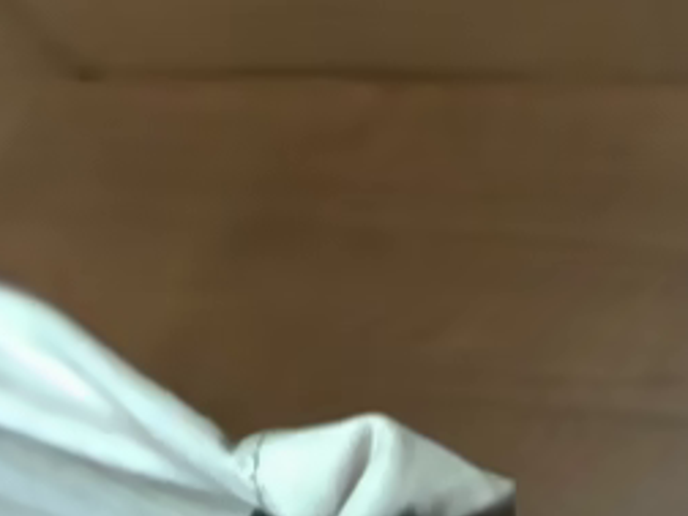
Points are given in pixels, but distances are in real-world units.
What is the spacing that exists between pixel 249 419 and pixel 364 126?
0.298 meters

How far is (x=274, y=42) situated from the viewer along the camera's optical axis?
0.888 m

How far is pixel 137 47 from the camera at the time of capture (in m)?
1.007

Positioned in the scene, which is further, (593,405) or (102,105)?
(102,105)

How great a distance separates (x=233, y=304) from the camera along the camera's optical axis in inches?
31.22

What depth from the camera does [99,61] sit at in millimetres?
1071

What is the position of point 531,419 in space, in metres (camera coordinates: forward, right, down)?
(0.610, 0.127, 0.109)

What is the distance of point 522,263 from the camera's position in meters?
0.680

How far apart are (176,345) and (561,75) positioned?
0.413 meters

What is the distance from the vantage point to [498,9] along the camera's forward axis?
2.358 feet

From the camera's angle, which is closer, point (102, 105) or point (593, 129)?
point (593, 129)

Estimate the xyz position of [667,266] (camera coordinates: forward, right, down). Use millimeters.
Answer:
(624, 226, 5)

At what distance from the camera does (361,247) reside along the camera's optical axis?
0.762 metres

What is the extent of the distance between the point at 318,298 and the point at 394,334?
0.284ft

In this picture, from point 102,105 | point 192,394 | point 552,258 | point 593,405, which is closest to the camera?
point 593,405

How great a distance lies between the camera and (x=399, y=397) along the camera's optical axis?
666 mm

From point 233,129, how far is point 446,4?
290 millimetres

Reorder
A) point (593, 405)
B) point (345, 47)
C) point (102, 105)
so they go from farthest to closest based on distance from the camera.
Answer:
1. point (102, 105)
2. point (345, 47)
3. point (593, 405)

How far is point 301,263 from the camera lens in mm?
782

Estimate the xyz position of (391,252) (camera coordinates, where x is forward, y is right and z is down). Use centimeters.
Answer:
(74.2, 3.9, -0.5)

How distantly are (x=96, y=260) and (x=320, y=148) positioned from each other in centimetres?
26.5

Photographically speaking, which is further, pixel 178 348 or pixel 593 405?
pixel 178 348

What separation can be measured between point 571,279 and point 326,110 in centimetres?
33.4
